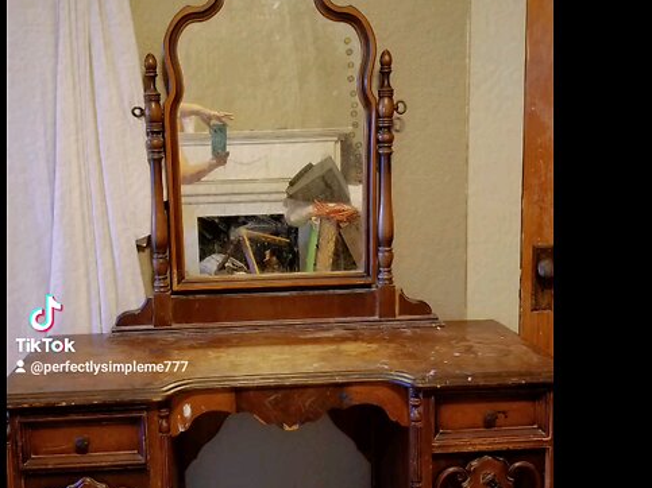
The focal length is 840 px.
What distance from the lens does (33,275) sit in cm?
221

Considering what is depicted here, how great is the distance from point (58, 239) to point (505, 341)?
3.83 ft

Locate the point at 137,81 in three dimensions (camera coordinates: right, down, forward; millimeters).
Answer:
(-485, -415, 2181)

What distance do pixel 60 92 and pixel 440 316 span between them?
1180 millimetres

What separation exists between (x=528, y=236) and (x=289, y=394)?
3.17ft

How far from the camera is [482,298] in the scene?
238 cm

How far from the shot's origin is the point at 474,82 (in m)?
2.32

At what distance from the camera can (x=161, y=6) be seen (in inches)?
86.5

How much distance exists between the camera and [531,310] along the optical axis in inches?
94.5

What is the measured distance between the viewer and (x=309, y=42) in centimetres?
219

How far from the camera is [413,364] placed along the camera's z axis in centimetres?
182

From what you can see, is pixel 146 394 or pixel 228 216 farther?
pixel 228 216

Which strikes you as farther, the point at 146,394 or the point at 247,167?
the point at 247,167

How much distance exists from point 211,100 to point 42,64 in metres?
0.44

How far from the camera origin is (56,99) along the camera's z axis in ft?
7.11

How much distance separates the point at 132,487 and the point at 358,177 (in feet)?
3.24

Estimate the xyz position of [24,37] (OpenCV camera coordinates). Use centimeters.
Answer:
(-77, -53, 216)

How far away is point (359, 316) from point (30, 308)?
887mm

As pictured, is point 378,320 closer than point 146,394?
No

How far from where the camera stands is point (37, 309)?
2212mm

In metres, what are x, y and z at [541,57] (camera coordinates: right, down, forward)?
(0.57, -0.49, 2.33)
